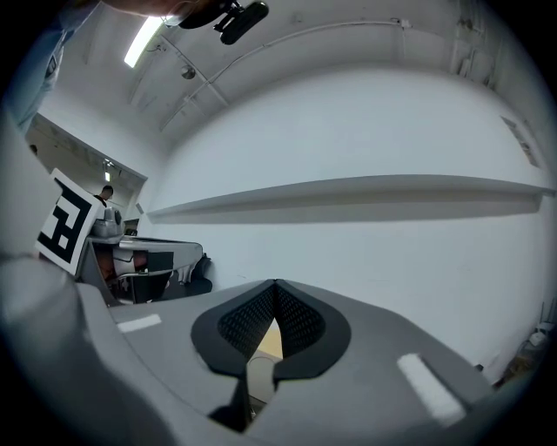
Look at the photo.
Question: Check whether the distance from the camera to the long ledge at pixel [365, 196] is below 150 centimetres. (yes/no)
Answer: yes

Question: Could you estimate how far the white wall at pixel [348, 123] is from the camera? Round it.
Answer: roughly 62 centimetres

